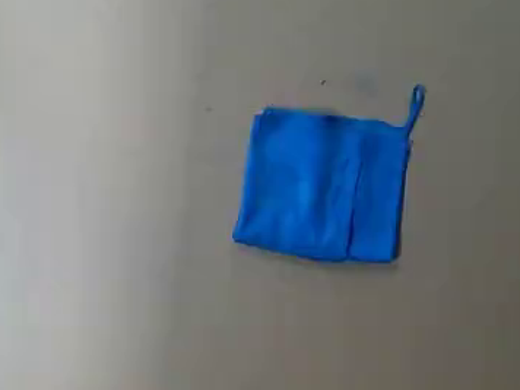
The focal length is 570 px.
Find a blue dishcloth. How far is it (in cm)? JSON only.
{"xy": [326, 174], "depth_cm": 59.7}
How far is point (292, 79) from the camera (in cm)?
59.3
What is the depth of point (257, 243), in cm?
60.6
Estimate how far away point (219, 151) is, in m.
0.603
